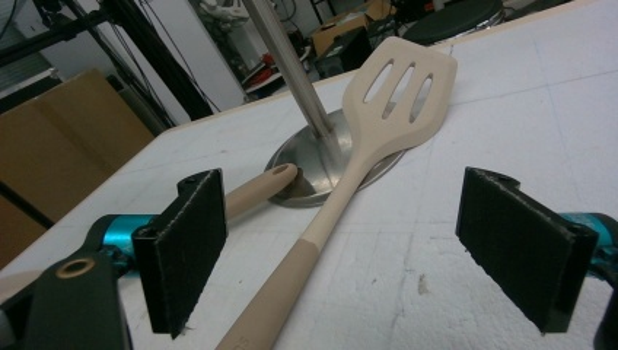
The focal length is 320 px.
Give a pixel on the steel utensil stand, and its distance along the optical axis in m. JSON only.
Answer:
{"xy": [292, 66], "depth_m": 0.245}

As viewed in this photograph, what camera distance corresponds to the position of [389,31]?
5.282 ft

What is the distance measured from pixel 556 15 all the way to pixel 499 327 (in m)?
0.309

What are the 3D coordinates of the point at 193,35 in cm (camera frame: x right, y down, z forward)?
(-84.3, -100.6, 228.8)

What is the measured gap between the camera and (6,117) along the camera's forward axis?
1.523 metres

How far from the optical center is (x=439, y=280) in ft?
0.491

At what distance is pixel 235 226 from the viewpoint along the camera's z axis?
0.267 m

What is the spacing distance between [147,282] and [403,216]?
0.155 m

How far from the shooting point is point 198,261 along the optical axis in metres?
0.081

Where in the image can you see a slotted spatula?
[397,94]

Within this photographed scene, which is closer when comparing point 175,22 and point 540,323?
point 540,323

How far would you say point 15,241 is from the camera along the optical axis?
1.508 meters

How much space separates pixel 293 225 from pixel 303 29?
338.3 centimetres

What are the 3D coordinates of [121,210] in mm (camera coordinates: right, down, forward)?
(-257, 50, 431)

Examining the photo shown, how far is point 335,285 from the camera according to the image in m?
0.175

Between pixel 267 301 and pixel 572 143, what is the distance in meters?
0.187

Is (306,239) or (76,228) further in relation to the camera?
(76,228)

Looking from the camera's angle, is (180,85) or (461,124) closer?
(461,124)

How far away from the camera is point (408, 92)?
24.9cm
